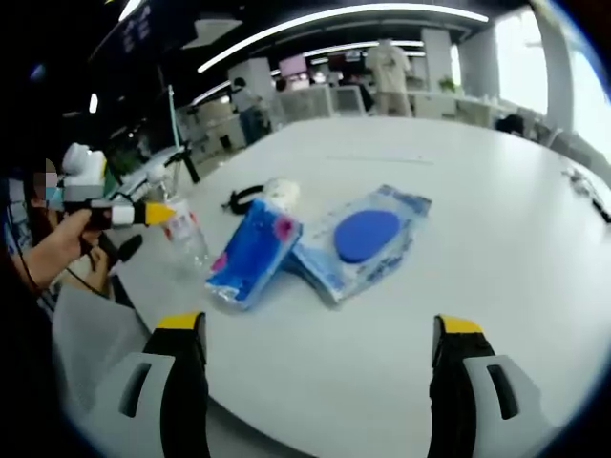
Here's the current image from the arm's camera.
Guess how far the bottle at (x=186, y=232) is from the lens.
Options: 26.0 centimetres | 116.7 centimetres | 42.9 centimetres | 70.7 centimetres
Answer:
26.0 centimetres
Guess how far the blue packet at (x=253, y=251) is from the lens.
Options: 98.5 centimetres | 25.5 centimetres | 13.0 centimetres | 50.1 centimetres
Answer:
25.5 centimetres
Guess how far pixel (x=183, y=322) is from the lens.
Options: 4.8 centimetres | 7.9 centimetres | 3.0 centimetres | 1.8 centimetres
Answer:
7.9 centimetres
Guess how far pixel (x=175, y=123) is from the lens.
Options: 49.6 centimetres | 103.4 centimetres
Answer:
49.6 centimetres
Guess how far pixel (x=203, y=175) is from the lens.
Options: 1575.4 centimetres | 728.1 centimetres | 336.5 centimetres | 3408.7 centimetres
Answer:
336.5 centimetres
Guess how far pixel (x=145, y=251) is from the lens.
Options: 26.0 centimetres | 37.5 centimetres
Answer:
37.5 centimetres
